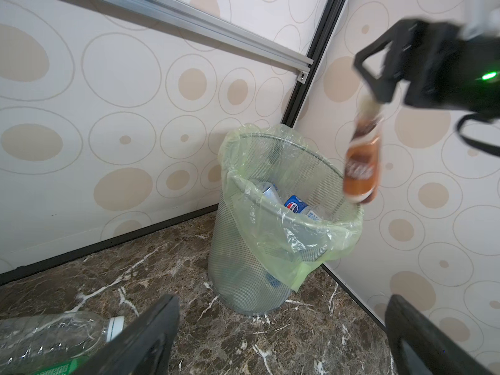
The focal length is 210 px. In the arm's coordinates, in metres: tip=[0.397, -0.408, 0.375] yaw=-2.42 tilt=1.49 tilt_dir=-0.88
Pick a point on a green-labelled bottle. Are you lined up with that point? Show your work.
Green-labelled bottle: at (42, 344)
Going straight down, the gripper lands: below the image
Offset right in the image ≈ -0.213 m
Offset up in the image ≈ 0.088 m
Image right, in the arm's axes = (cos(yaw), sin(yaw)) = (cos(-2.42), sin(-2.42)) = (-0.751, -0.661)
Image up, in the arm's axes = (-sin(yaw), cos(yaw)) = (0.661, -0.751)
Move = offset right * image right + offset up * image up = -0.213 * (-0.751, -0.661) + 0.088 * (0.661, -0.751) = (0.218, 0.075) m
New position = tip + move = (0.397, -0.408) + (0.218, 0.075) = (0.615, -0.333) m
Length of the move = sqrt(0.218^2 + 0.075^2) = 0.231 m
Lined up (within 0.02 m)? 0.231 >= 0.02, so no
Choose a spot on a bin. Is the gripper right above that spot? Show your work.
Bin: at (243, 259)
Going straight down, the gripper lands: below the image
Offset right in the image ≈ 0.019 m
Offset up in the image ≈ 0.209 m
Image right, in the arm's axes = (cos(yaw), sin(yaw)) = (cos(-2.42), sin(-2.42)) = (-0.751, -0.661)
Image up, in the arm's axes = (-sin(yaw), cos(yaw)) = (0.661, -0.751)
Move = offset right * image right + offset up * image up = 0.019 * (-0.751, -0.661) + 0.209 * (0.661, -0.751) = (0.124, -0.170) m
New position = tip + move = (0.397, -0.408) + (0.124, -0.170) = (0.521, -0.578) m
Length of the move = sqrt(0.124^2 + (-0.170)^2) = 0.210 m
Lined up (within 0.02 m)? 0.210 >= 0.02, so no
